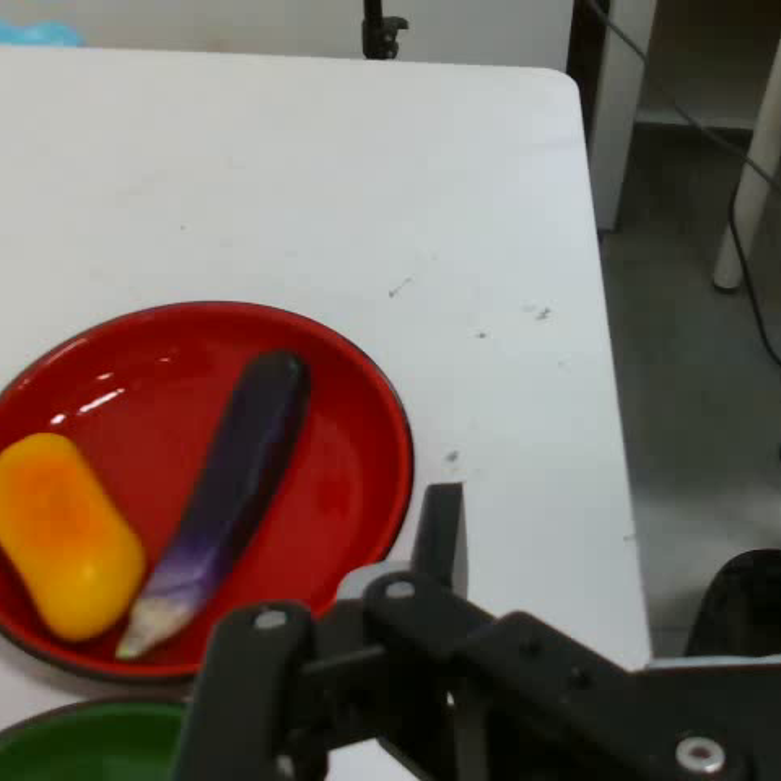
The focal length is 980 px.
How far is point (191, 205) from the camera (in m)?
0.695
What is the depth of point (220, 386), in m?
0.594
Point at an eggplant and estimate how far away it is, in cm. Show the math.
Pixel: (249, 451)
Edge pixels: (160, 642), (295, 355)
Size in the image = sqrt((295 - 160)^2 + (642 - 355)^2) = 317 px
True size ≈ 17.3 cm
Distance = focal length * true size / size in the image = 980 * 17.3 / 317 = 53.5 cm
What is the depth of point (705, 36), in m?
1.654
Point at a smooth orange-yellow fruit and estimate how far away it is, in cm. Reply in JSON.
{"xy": [80, 560], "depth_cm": 48.3}
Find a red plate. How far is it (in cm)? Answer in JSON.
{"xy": [137, 389], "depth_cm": 58.7}
